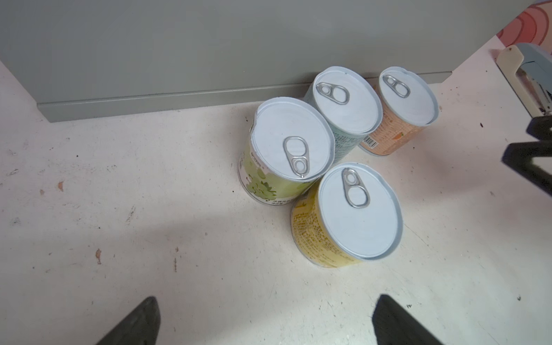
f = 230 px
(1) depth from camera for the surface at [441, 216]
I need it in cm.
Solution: The camera is 29.1 centimetres from the surface at [441, 216].
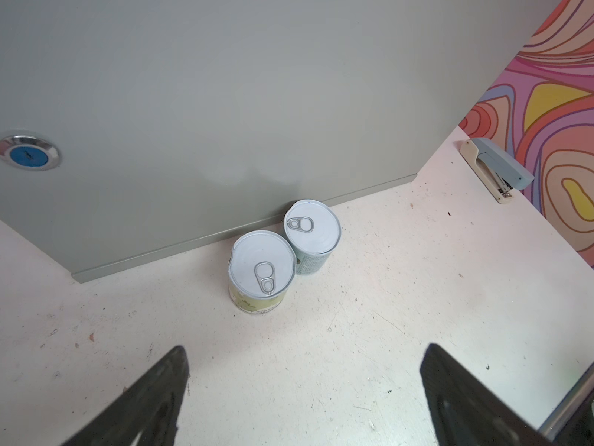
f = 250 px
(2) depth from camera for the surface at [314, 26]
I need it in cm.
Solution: The camera is 16.9 centimetres from the surface at [314, 26].
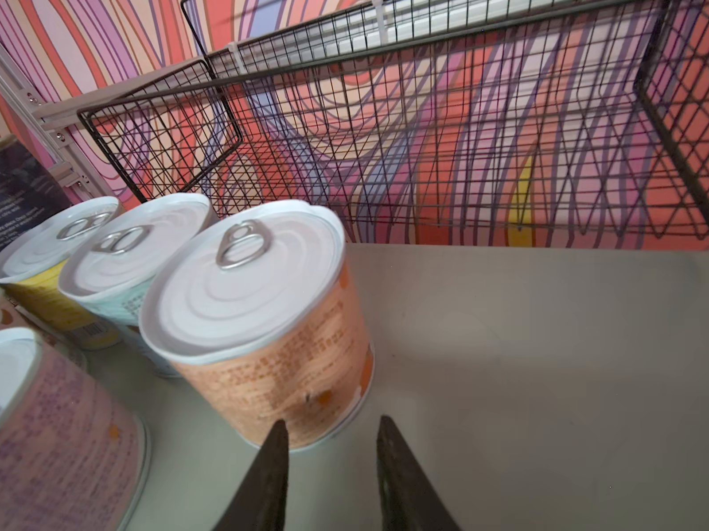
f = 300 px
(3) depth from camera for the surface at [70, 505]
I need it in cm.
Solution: The camera is 8.9 centimetres from the surface at [70, 505].
